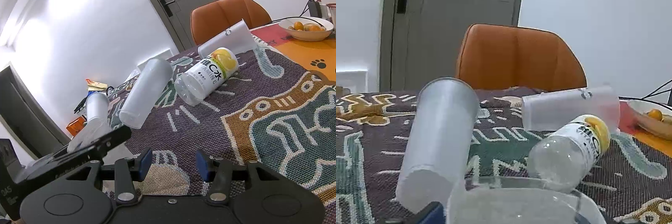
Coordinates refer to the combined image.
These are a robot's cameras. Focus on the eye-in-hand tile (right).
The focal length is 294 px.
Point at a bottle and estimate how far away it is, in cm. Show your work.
Location: (570, 150)
Edges: (550, 133), (590, 169)
Size in pixels = √((590 − 550)² + (169 − 133)²) = 54 px
Physical size ≈ 5.9 cm
Distance from the camera = focal length × physical size ÷ size in pixels = 294 × 5.9 ÷ 54 = 32.1 cm
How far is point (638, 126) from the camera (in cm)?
61.2
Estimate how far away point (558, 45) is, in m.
1.000
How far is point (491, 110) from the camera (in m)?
0.519
